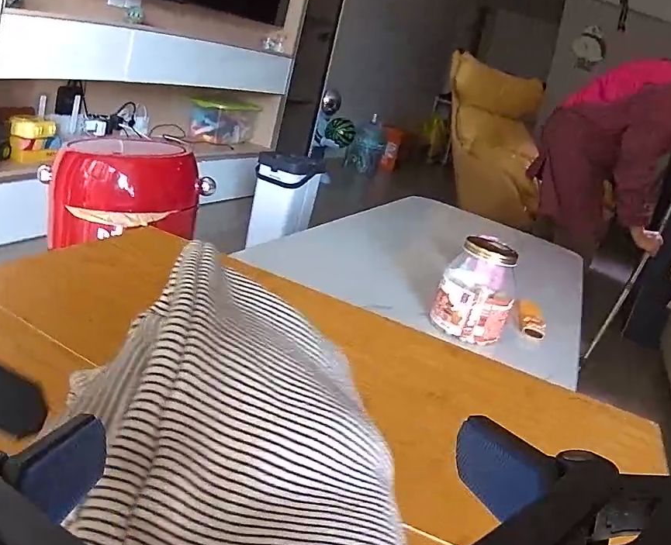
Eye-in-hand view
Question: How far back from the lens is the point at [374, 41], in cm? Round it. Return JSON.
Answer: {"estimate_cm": 391}

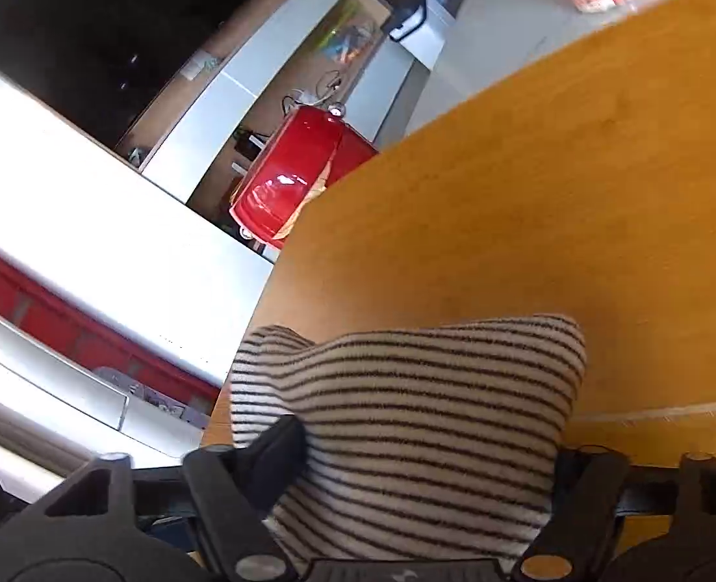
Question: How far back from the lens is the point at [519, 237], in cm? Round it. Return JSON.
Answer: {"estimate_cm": 22}

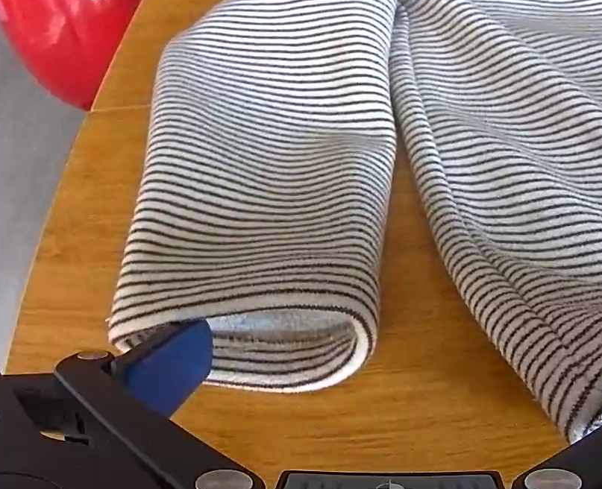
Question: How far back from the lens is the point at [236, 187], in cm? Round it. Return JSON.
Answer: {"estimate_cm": 19}

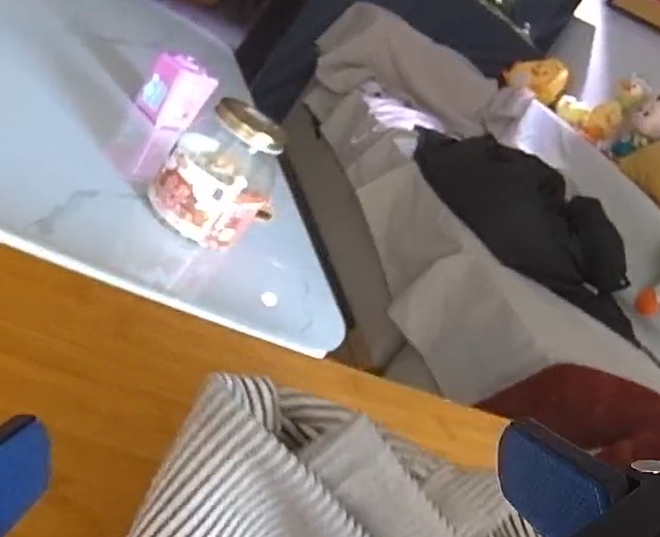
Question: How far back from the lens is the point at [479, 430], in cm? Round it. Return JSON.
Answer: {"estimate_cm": 55}

